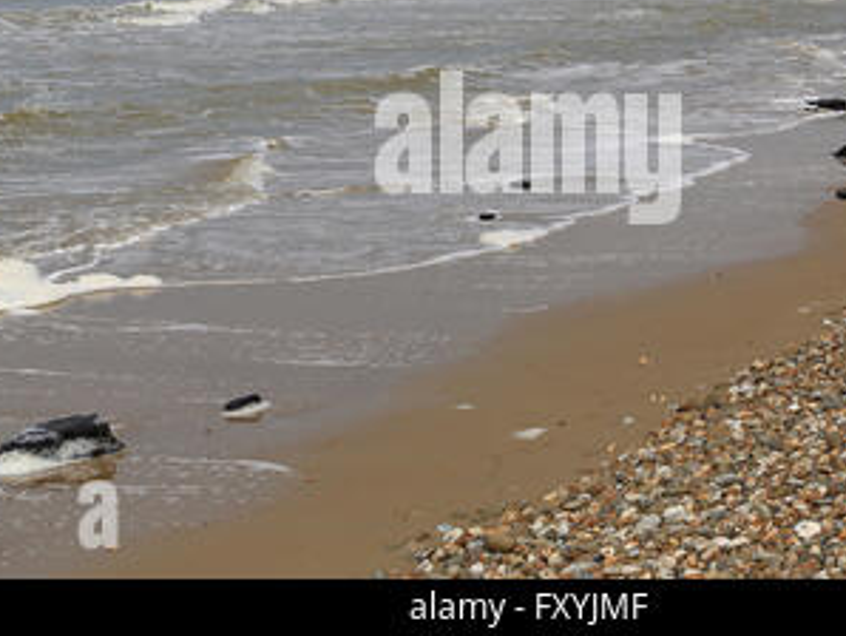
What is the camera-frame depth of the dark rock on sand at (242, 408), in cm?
794.1
